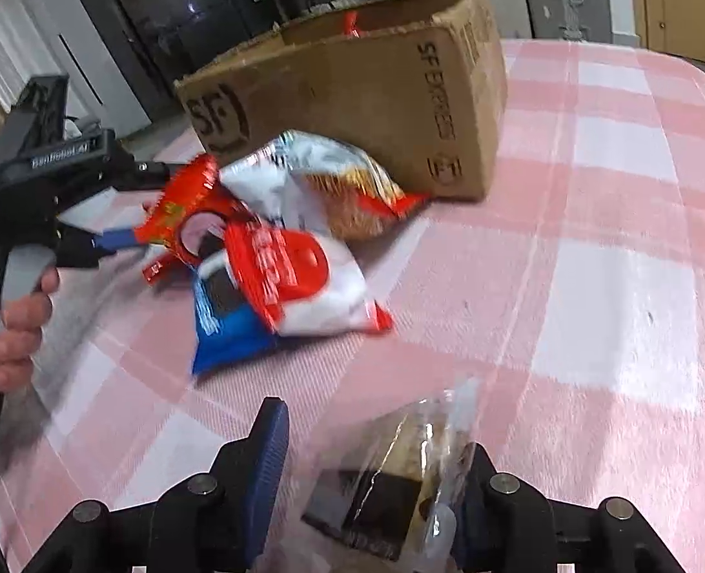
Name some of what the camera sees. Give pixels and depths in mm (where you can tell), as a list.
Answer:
- worktop (653, 254): 166 mm
- red bag (304, 279): 176 mm
- clear cake packet (396, 511)
- cardboard box (363, 86): 200 mm

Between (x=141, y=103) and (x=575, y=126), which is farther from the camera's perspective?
(x=141, y=103)

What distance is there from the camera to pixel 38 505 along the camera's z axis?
0.579ft

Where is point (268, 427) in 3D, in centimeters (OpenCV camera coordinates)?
(-2.2, 3.7, 9.9)

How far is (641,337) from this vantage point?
0.142m

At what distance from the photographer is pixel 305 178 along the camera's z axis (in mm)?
193

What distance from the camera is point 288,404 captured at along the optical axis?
0.589ft

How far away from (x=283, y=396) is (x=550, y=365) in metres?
0.123

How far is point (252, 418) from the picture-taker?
18.0 centimetres

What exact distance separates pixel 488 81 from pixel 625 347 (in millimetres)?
174

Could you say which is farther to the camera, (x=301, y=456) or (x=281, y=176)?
(x=281, y=176)

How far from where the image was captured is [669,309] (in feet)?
0.472

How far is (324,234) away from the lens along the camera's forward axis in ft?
0.656

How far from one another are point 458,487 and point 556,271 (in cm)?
13.8

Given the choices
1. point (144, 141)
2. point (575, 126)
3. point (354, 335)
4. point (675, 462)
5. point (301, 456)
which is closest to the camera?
point (675, 462)

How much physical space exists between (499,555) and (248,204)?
7.67 inches

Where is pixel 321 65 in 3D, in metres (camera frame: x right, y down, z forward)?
(-0.017, -0.125, 0.199)

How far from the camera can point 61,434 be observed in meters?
0.214
